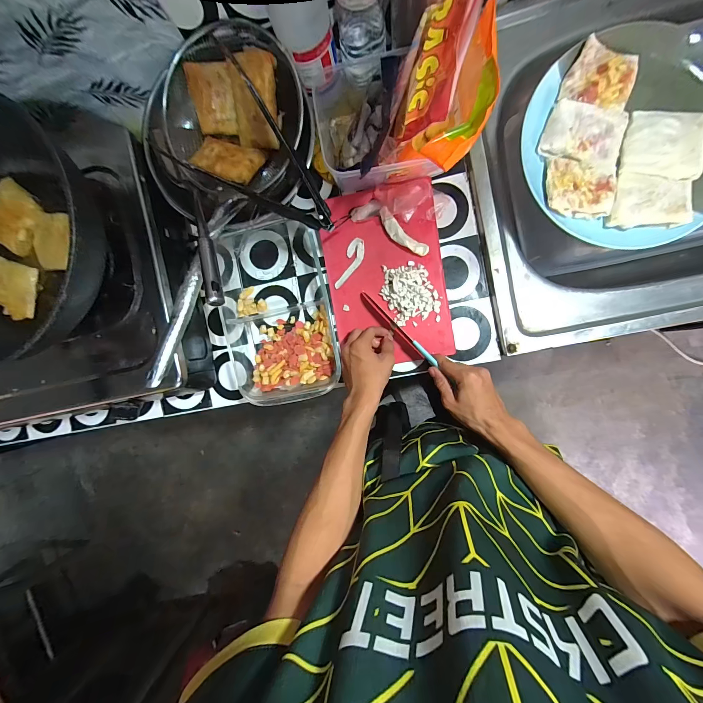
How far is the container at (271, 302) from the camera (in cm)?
50.8
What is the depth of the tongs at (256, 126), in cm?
41.2
